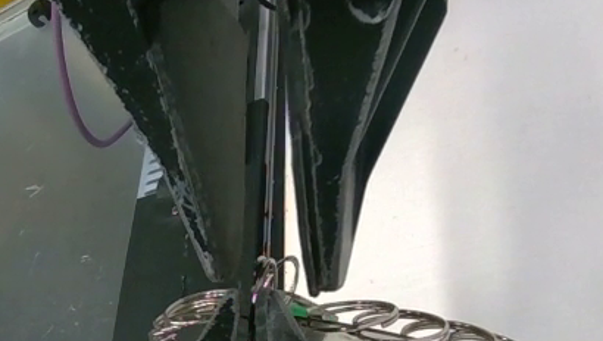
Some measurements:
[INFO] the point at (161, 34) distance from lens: 4.8 inches.
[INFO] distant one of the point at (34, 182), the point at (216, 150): The point at (34, 182).
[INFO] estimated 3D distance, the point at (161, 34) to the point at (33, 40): 31.3 inches.
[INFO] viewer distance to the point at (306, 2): 4.2 inches.
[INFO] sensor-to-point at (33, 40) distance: 32.7 inches.
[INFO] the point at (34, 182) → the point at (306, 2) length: 24.3 inches.
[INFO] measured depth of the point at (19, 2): 35.8 inches.
